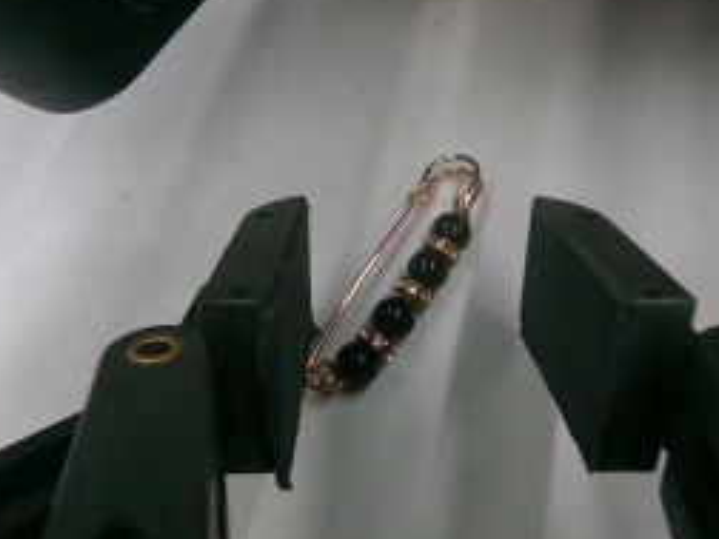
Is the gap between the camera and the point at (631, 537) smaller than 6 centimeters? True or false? False
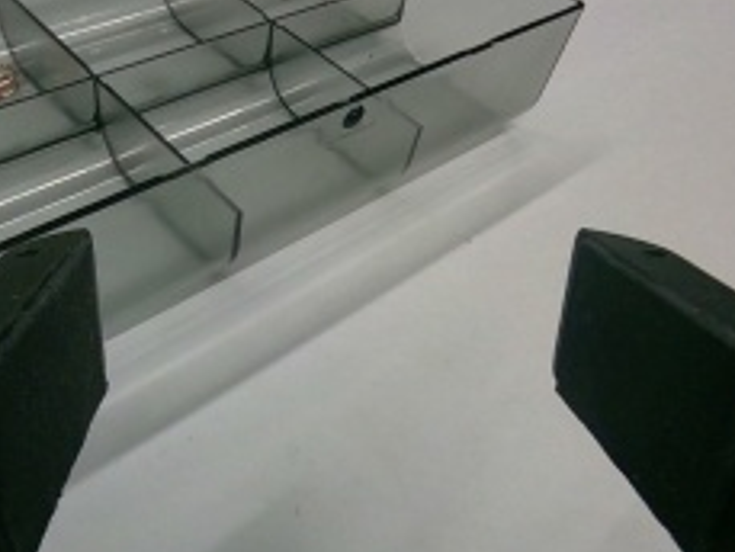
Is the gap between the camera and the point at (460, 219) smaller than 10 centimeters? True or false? False
